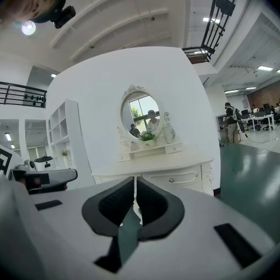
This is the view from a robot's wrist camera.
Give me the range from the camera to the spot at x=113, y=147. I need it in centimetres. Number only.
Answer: 105.8
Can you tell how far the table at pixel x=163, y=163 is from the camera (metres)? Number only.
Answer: 0.576
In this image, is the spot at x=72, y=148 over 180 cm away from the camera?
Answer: no
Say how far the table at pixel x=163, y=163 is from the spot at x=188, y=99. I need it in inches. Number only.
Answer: 28.7
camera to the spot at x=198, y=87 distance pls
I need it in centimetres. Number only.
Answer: 73.0
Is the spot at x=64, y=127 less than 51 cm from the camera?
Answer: no
